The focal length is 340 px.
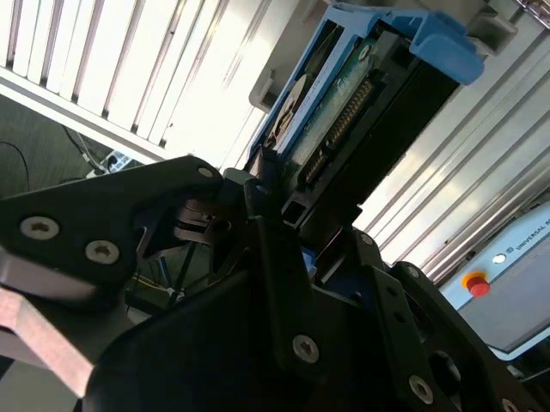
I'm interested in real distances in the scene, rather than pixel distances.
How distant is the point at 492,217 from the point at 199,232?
0.518 m

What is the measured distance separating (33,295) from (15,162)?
1.733 metres

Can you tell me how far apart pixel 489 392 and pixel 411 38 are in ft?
0.341

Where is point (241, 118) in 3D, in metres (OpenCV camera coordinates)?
(-0.040, -0.110, 0.435)

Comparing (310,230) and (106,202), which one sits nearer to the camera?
(106,202)

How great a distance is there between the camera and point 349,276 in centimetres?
11.4

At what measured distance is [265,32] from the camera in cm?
38.3

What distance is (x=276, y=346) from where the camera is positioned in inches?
2.49

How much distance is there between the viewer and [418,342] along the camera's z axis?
8.2 cm

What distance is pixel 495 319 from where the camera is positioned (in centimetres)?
55.7

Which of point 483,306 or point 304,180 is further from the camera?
point 483,306

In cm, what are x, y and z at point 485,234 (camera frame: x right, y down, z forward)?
(32.3, 4.6, 51.4)

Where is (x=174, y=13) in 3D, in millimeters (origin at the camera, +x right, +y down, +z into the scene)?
(-111, -213, 377)

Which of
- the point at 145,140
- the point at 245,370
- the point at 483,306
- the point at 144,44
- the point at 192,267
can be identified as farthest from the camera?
the point at 192,267

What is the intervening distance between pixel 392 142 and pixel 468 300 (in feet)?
1.716

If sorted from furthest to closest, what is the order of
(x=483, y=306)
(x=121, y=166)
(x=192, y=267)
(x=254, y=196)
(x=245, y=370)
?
(x=192, y=267) → (x=121, y=166) → (x=483, y=306) → (x=254, y=196) → (x=245, y=370)

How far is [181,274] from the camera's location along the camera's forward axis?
141.1 centimetres

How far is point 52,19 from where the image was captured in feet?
1.260

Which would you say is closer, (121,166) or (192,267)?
(121,166)

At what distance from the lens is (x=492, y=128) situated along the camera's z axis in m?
0.427

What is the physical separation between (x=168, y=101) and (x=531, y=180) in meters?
0.498

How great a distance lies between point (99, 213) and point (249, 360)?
1.80 inches

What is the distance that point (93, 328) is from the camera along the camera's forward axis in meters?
0.063
